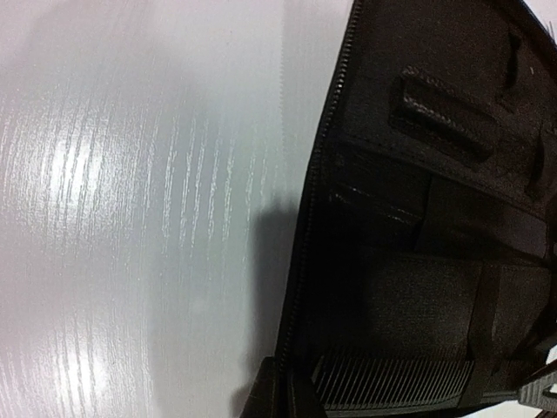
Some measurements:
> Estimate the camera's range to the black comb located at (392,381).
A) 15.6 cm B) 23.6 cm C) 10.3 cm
C)
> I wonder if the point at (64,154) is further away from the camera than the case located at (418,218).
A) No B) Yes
A)
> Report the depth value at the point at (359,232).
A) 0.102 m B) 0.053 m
A)
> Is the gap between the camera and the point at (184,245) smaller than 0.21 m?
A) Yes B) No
A)
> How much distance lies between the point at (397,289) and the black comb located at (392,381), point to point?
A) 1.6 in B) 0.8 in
A)
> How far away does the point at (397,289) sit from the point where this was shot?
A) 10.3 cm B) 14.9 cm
A)
